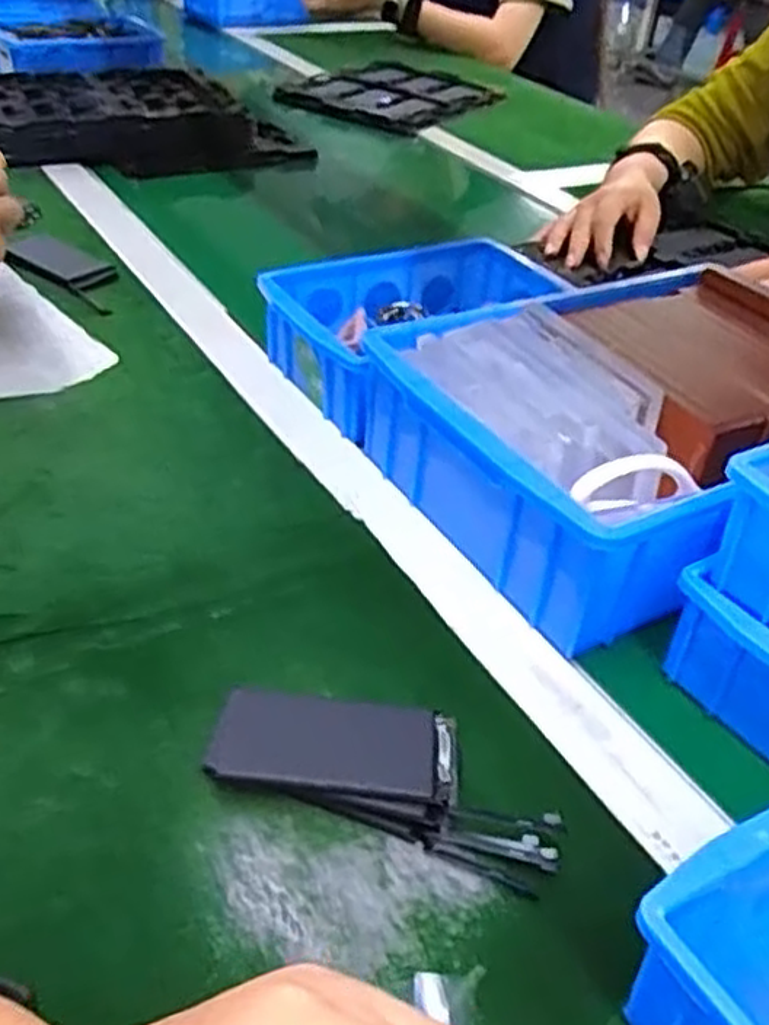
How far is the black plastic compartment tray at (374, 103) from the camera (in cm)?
126.1
